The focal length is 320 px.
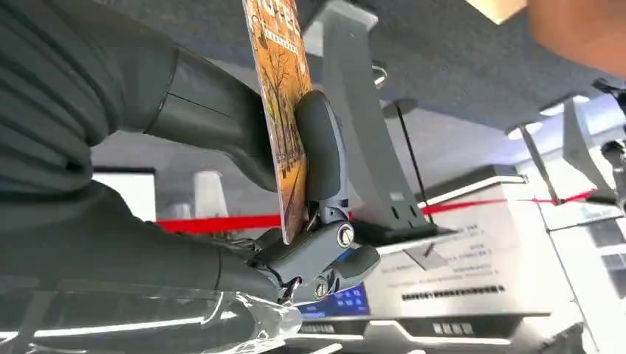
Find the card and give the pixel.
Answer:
[284, 111]

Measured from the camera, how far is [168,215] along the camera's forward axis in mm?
3548

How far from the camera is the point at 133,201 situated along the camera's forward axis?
2.46 meters
